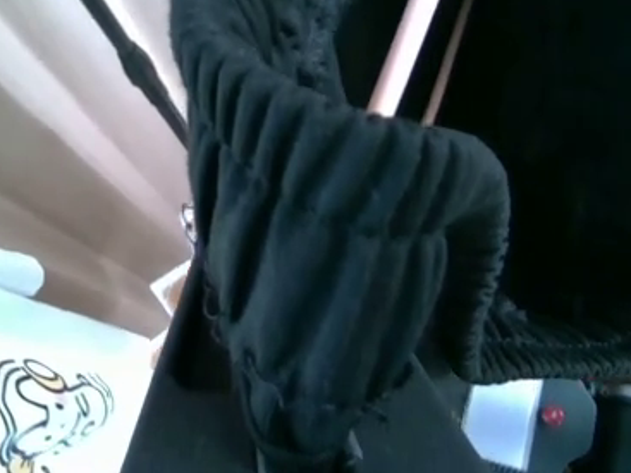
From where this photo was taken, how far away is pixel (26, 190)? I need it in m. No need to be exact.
0.81 m.
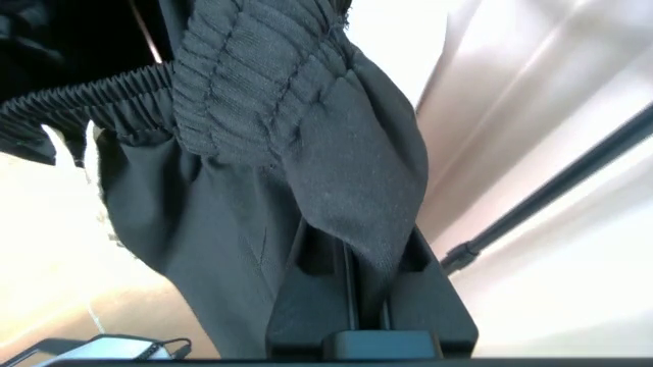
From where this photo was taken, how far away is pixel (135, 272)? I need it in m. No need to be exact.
1.12 m.
